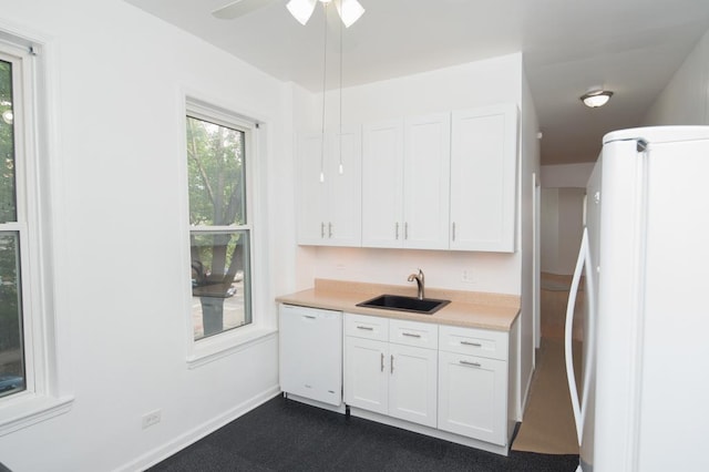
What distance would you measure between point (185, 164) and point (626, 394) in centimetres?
256

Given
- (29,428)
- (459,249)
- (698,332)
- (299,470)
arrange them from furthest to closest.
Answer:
(459,249)
(299,470)
(29,428)
(698,332)

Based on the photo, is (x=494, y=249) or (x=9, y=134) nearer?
(x=9, y=134)

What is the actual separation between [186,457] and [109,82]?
230 centimetres

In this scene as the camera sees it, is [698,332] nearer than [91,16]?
Yes

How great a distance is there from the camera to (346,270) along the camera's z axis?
12.0ft

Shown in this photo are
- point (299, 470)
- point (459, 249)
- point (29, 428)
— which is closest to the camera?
point (29, 428)

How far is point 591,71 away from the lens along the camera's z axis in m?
3.15

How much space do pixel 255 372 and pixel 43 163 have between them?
6.74 ft

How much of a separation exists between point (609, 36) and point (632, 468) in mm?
2646

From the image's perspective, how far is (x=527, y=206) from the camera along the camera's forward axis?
3.31 meters

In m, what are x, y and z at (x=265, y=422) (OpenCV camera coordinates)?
(-0.67, 1.40, 2.86)

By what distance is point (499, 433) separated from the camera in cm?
239

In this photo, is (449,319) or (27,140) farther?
(449,319)

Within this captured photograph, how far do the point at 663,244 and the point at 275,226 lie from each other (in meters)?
2.76

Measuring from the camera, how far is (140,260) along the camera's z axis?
2285 mm

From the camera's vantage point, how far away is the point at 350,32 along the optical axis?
97.9 inches

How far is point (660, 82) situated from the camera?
342cm

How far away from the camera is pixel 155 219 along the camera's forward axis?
2.37 meters

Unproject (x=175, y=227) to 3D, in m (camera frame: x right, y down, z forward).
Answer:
(-1.17, -0.05, 2.48)

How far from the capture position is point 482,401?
2432 millimetres

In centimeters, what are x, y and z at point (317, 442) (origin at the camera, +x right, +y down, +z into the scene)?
(-25, 141, 260)

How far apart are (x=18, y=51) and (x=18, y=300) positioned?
3.97 feet
